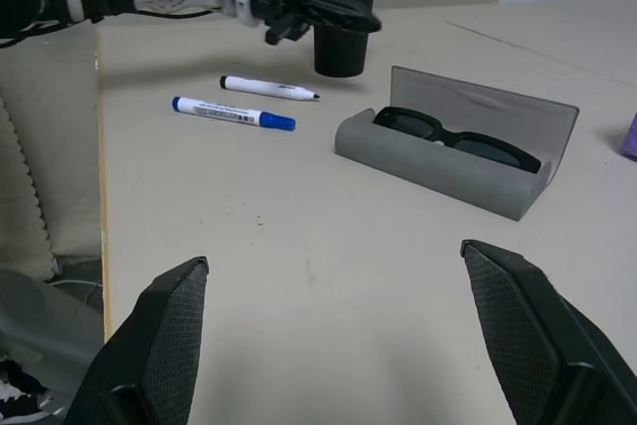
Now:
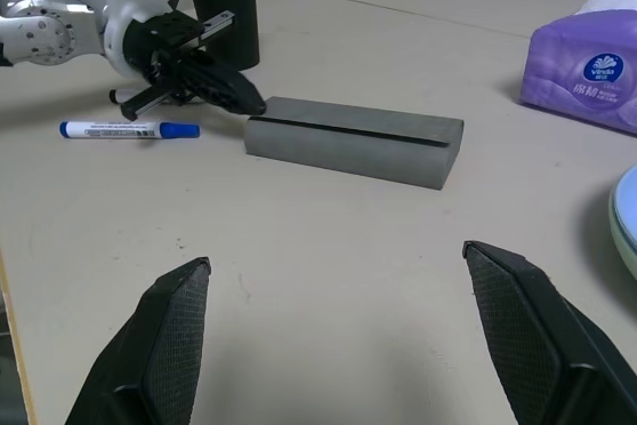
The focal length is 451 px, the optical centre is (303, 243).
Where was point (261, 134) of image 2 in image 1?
[353, 137]
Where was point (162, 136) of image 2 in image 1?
[260, 124]
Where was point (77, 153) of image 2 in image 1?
[183, 127]
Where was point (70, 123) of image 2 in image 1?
[182, 99]
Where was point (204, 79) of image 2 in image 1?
moved
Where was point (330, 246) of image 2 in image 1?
[398, 251]
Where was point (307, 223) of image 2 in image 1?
[380, 226]
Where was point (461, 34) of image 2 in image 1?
[572, 77]
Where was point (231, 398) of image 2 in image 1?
[280, 362]
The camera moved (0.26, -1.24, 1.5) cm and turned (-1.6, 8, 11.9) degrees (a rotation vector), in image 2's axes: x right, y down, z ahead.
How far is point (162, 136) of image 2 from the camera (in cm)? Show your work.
Same point in image 1: (260, 124)
Lens distortion: small
Without the rotation = (260, 124) rotated by (1.6, -8, -11.9) degrees = (169, 126)
Disparity in y = 126 - 136 = -10 px
Pixels from centre = 126 - 243 = -117 px
Depth = (focal length * move down - pixels from centre * move ahead) / disparity = (451 * (-1.24) - (-117) * 1.5) / (-10) = (-559.24 - (-175.5)) / (-10) = -383.74 / (-10) = 38.4 cm
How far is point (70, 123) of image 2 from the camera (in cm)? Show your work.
Same point in image 1: (182, 99)
Lens distortion: small
Without the rotation = (182, 99) rotated by (1.6, -8, -11.9) degrees = (79, 114)
Disparity in x = 79 - 70 = 9 px, too small to triangulate
Estimated depth ≈ 39.7 cm
